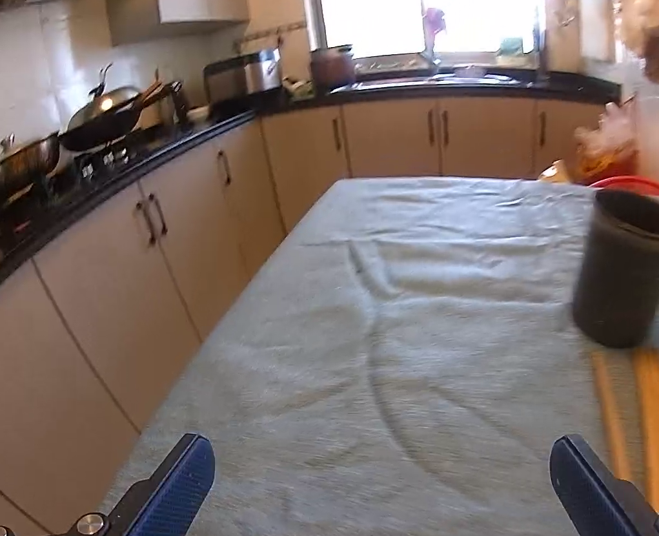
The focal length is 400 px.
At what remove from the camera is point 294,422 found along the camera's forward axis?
0.801ft

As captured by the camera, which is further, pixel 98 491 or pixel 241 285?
pixel 241 285

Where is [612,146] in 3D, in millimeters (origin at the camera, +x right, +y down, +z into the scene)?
(894, -435, 1014)

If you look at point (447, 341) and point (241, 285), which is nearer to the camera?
point (447, 341)

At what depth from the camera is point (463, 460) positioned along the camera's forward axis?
0.197 metres

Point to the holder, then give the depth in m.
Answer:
(623, 274), 0.218 m

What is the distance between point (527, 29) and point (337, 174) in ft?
4.097

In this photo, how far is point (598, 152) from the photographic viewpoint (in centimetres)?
105.3

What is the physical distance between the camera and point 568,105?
1201mm

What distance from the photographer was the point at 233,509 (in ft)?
0.629

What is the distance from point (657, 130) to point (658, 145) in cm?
5.0

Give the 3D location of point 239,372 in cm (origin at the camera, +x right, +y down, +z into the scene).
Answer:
(-7.1, 7.8, 29.2)

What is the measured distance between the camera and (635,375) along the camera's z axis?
0.216m

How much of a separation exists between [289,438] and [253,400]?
0.045 m

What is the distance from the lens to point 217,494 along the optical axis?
202 mm

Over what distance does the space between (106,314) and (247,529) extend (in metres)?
0.881

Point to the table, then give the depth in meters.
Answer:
[323,422], 0.240 meters

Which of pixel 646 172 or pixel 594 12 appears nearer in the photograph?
pixel 646 172

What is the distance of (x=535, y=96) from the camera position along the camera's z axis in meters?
1.236
